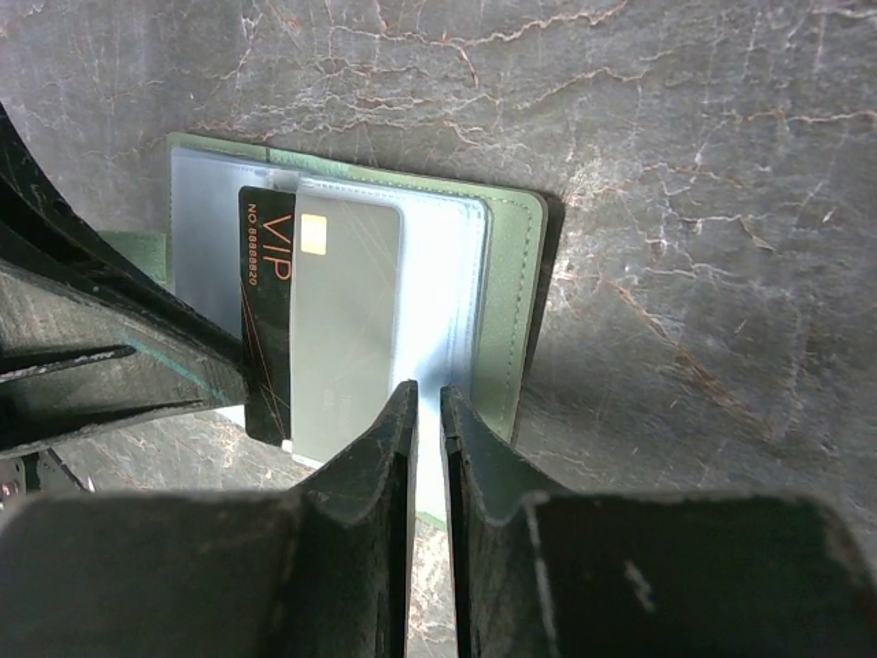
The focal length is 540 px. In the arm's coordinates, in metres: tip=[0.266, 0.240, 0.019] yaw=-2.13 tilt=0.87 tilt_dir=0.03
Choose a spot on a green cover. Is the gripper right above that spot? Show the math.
Green cover: pixel (518, 213)
Spot straight below the gripper: (448, 384)
Gap right in the image: about 0.024 m
Gap up in the image: about 0.048 m
Image right, in the arm's axes = (cos(yaw), sin(yaw)) = (cos(-2.13), sin(-2.13)) = (-0.531, -0.848)
Image up, in the arm's axes = (-sin(yaw), cos(yaw)) = (0.848, -0.531)
Move = gap right * image right + gap up * image up = 0.024 * (-0.531, -0.848) + 0.048 * (0.848, -0.531) = (0.028, -0.046) m
Target = tip + move = (0.266, 0.240) + (0.028, -0.046) = (0.294, 0.194) m
Distance to move = sqrt(0.028^2 + (-0.046)^2) = 0.054 m
Lined up (within 0.02 m)? 0.054 >= 0.02, so no
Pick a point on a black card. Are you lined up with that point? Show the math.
Black card: pixel (266, 209)
Spot straight below the gripper: (448, 384)
Gap right in the image: about -0.047 m
Gap up in the image: about 0.051 m
Image right, in the arm's axes = (cos(yaw), sin(yaw)) = (cos(-2.13), sin(-2.13)) = (-0.531, -0.848)
Image up, in the arm's axes = (-sin(yaw), cos(yaw)) = (0.848, -0.531)
Move = gap right * image right + gap up * image up = -0.047 * (-0.531, -0.848) + 0.051 * (0.848, -0.531) = (0.068, 0.013) m
Target = tip + move = (0.266, 0.240) + (0.068, 0.013) = (0.334, 0.253) m
Distance to move = sqrt(0.068^2 + 0.013^2) = 0.069 m
Lined up (within 0.02 m)? 0.069 >= 0.02, so no
